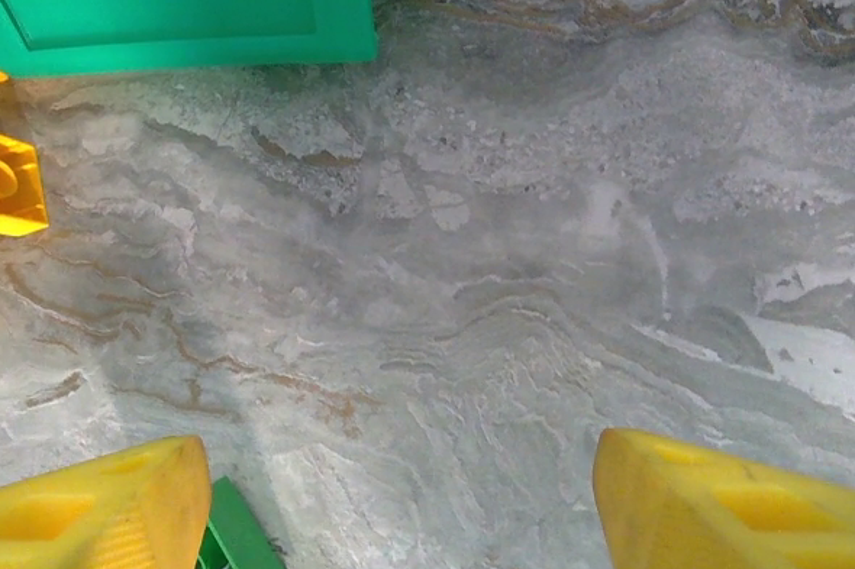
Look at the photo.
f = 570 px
- Does the green lego @ (238,561) appear on the left or right relative to the tool tip?
- left
- quick check: the green container @ (44,3) left or right of the tool tip
- left
- Is the green container @ (44,3) still farther away than 17 centimetres along the line the tool tip is pointing? Write 1 for yes and 0 for no.
- 0
- up or down in the cam view to aim at the green container @ (44,3)
- up
